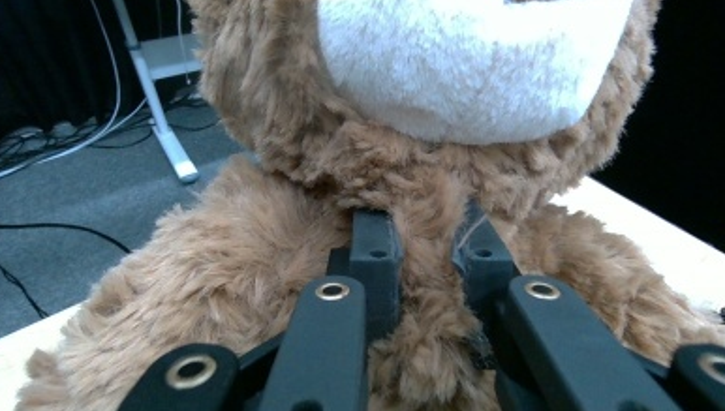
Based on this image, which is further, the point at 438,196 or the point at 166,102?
the point at 166,102

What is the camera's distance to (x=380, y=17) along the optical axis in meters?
0.088

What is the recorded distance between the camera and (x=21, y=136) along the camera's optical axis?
160.2 cm

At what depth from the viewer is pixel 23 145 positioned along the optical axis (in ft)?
5.211

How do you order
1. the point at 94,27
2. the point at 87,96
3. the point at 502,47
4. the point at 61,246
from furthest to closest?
the point at 87,96 → the point at 94,27 → the point at 61,246 → the point at 502,47

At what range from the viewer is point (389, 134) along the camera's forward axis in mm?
106

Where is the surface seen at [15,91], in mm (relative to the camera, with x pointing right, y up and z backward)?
(-1263, 418, -1507)

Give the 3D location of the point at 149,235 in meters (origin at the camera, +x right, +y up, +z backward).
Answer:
(-0.672, -0.095, -1.298)

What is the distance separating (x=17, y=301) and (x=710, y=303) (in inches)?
58.29

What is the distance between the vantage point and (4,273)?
1173 millimetres

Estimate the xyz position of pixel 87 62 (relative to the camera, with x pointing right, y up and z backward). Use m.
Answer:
(-1.030, 0.535, -1.540)

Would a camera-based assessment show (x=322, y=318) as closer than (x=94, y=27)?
Yes

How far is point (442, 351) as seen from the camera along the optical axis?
0.083m

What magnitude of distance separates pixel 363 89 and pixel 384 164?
0.019 metres

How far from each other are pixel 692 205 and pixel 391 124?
1.322 metres

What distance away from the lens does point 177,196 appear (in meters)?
1.432

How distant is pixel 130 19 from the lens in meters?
1.474

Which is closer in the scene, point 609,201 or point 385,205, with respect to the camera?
point 385,205

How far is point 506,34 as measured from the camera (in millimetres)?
99

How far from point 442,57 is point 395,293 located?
52mm

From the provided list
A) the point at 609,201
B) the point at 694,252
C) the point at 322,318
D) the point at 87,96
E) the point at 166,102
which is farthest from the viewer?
the point at 166,102

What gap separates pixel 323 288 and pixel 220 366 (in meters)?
0.022

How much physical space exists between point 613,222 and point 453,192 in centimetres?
51.3
